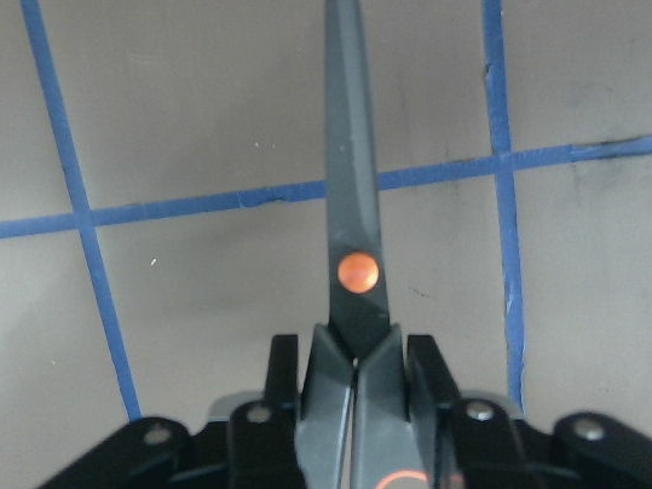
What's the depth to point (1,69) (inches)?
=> 12.1 in.
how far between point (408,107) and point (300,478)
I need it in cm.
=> 24.8 cm.
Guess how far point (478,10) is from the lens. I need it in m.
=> 0.294 m.
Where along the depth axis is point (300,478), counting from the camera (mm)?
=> 87 mm.
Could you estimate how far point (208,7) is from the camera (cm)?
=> 29.6 cm.
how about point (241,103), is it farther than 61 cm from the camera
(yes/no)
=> No.
